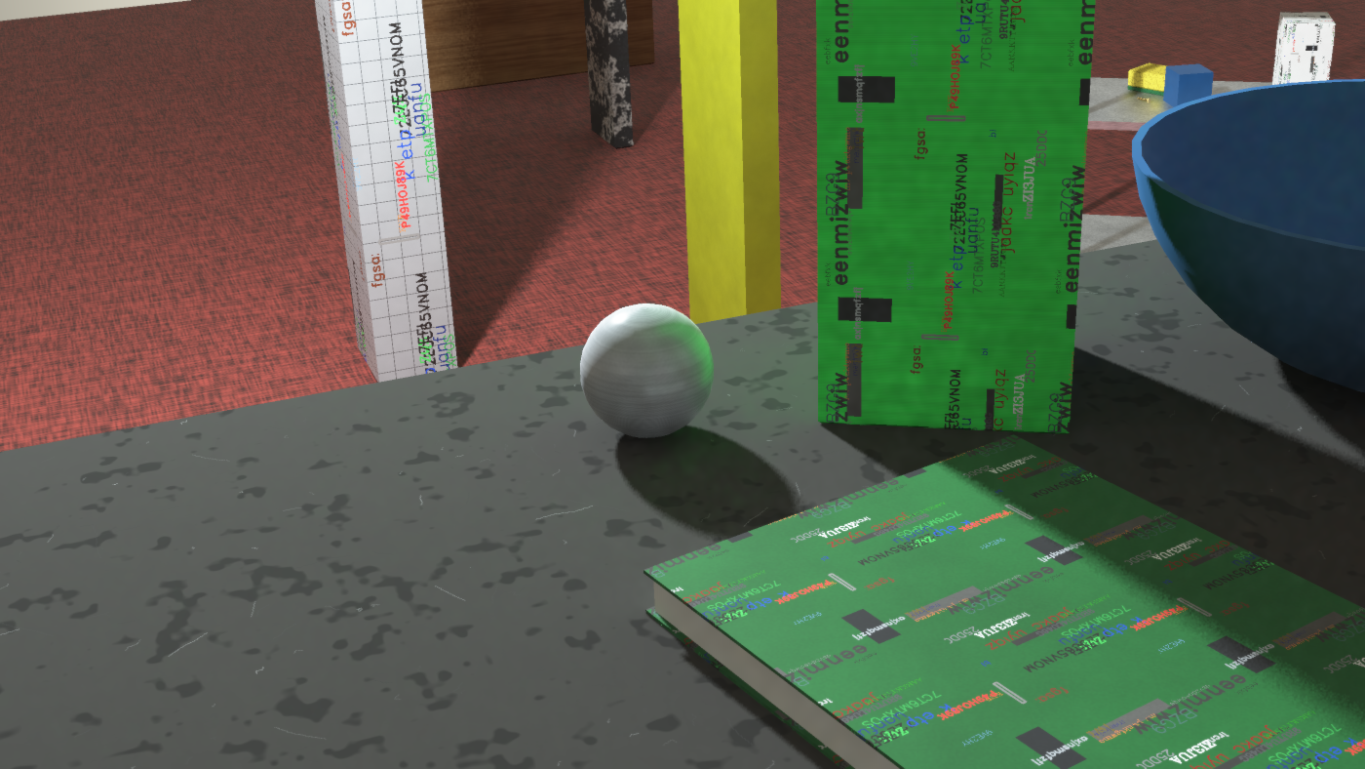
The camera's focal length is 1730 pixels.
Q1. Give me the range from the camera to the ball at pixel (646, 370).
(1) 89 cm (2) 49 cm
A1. 2

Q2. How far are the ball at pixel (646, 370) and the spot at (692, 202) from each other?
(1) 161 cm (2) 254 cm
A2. 1

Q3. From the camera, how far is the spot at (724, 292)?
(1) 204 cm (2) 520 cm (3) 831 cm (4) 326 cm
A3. 1

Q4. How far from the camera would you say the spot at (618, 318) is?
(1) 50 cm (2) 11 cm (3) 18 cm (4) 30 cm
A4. 1

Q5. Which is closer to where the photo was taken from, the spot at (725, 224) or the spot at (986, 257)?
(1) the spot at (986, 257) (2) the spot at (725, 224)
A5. 1

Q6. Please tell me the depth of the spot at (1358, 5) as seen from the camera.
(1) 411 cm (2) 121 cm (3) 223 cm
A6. 1

